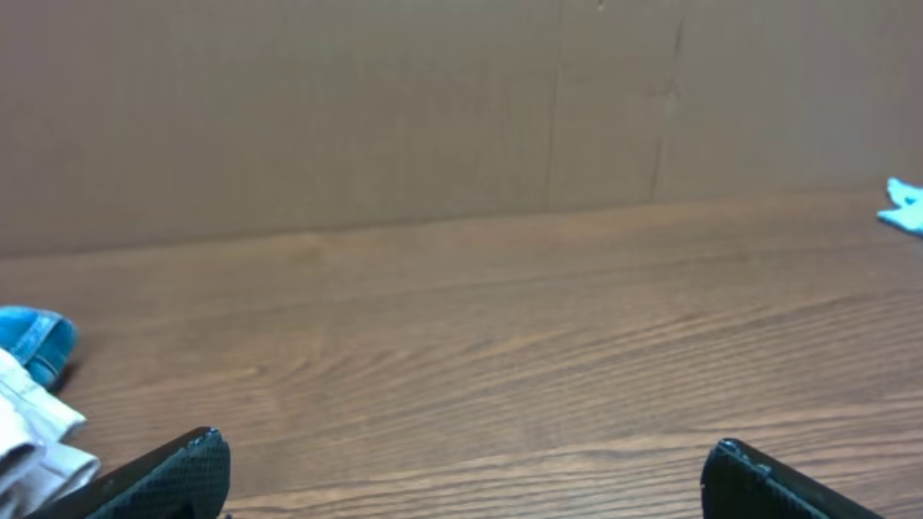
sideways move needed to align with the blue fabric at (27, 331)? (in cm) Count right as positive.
-30.9
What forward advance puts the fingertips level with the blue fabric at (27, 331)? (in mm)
224
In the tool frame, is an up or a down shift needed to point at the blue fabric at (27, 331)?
down
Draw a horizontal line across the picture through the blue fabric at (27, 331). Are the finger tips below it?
yes
